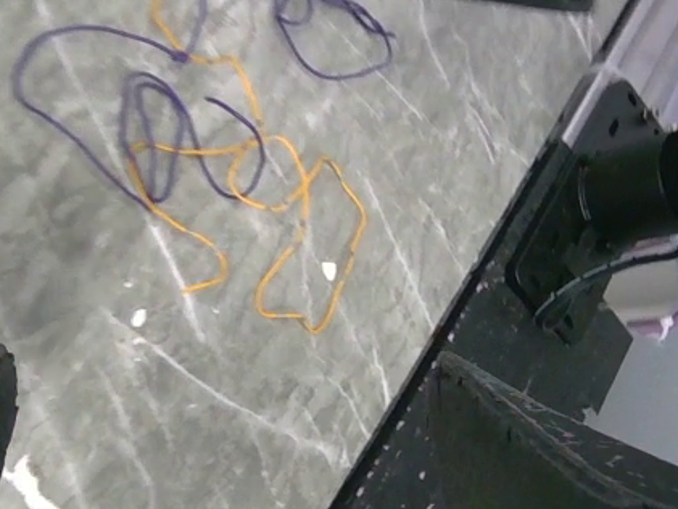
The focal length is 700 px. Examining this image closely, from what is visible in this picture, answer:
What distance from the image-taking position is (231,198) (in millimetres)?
340

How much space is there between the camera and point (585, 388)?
45.7 cm

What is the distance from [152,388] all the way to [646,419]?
0.348 m

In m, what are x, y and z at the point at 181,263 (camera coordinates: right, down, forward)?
(-0.074, 0.004, 0.319)

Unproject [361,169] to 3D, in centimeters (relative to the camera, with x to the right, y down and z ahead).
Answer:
(1.1, -4.6, 39.0)

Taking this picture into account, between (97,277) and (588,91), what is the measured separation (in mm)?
377

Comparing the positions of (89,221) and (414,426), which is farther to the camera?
(414,426)

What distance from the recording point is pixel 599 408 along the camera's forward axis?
462 mm

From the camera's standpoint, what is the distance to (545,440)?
9.8 cm

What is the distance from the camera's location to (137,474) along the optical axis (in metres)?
0.289

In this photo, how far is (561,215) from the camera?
1.521ft

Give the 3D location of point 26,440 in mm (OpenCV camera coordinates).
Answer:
(-127, 75, 266)

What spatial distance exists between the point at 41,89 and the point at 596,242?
1.153 feet

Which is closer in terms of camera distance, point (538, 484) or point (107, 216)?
point (538, 484)

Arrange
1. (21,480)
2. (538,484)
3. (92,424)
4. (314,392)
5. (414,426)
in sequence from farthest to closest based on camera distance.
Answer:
(414,426) > (314,392) > (92,424) > (21,480) > (538,484)

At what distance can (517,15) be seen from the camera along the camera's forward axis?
0.492 meters

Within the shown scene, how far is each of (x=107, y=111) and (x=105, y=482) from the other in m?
0.165

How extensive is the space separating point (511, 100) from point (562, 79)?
5.9 centimetres

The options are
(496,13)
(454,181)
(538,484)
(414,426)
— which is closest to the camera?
(538,484)

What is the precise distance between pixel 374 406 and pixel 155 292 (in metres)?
0.133

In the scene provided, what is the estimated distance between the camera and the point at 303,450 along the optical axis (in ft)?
1.110

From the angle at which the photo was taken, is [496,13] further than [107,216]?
Yes

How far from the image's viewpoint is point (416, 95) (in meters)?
0.423
